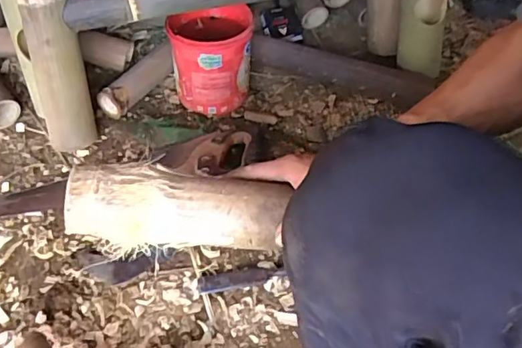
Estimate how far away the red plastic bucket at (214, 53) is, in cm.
88.9
